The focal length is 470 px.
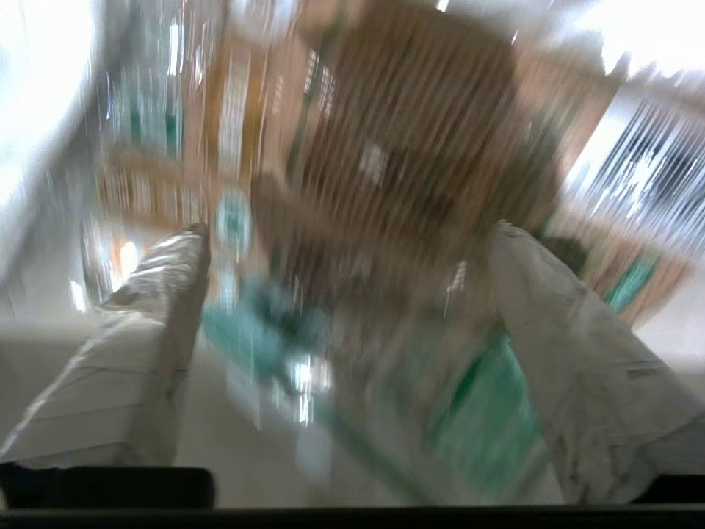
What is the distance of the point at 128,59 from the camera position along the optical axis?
17.3 cm

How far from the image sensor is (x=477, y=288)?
17.9 cm

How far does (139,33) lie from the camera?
0.17 metres

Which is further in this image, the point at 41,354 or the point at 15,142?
the point at 41,354

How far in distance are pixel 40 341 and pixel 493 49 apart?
0.36 m

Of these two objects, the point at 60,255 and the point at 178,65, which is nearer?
the point at 178,65

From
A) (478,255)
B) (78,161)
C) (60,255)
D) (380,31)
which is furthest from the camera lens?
(60,255)

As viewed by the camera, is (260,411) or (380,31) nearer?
(380,31)

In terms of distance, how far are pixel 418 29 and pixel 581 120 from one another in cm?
5.3

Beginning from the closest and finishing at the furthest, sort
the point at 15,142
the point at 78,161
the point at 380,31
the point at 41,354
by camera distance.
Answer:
the point at 380,31 → the point at 15,142 → the point at 78,161 → the point at 41,354

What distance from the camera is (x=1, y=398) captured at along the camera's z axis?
28.2cm

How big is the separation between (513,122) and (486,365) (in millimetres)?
100

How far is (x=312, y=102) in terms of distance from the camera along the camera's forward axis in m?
0.16

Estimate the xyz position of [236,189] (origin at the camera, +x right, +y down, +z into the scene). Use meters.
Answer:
(-0.049, -0.032, 0.196)

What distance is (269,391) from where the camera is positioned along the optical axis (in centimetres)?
23.5

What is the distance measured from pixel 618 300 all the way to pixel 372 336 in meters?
0.10

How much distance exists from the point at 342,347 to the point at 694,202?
0.14 meters

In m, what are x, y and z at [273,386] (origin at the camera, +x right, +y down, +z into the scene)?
(-0.040, 0.062, 0.234)

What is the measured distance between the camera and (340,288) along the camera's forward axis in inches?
8.03

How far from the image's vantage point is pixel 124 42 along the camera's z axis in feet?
0.56

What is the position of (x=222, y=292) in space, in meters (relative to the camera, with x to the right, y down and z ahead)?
(-0.066, 0.014, 0.232)

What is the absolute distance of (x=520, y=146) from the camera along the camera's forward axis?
0.465 feet
